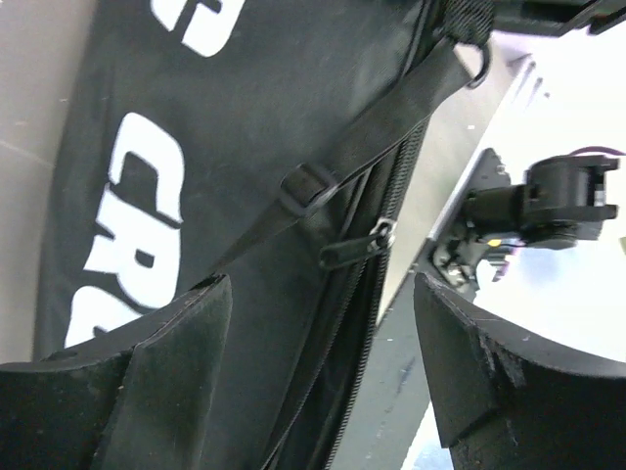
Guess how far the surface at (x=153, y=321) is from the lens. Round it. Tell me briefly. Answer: About 4 inches.
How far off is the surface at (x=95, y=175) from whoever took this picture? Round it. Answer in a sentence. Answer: It's roughly 9 inches from the lens.
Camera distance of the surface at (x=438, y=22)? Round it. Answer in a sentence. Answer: The camera is 5 inches from the surface at (x=438, y=22).
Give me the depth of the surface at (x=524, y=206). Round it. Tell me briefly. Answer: Somewhere near 15 inches.
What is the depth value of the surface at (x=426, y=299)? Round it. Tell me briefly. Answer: Depth: 5 inches.
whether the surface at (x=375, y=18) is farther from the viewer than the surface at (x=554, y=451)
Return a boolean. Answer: True
